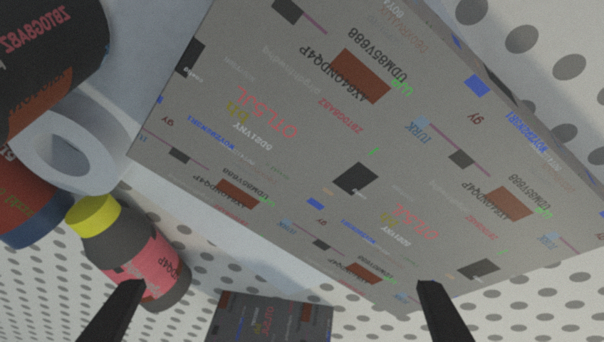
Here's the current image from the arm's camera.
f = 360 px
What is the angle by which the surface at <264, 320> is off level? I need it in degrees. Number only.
90
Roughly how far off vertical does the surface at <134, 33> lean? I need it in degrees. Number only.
90
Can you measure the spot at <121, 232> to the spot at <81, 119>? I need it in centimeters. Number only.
8.2
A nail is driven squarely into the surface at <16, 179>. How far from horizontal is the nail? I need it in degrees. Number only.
6
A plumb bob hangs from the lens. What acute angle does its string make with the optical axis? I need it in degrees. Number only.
43
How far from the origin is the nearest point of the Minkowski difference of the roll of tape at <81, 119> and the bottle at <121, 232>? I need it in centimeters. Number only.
0.7
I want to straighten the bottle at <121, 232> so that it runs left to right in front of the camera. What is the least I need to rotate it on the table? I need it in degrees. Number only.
71
